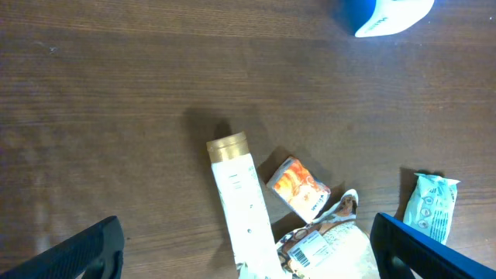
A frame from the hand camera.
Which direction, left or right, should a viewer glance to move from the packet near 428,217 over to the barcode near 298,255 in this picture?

Left.

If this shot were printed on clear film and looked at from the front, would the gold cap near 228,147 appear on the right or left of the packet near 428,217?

Left.

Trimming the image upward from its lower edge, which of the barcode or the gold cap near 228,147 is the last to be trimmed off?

The gold cap.

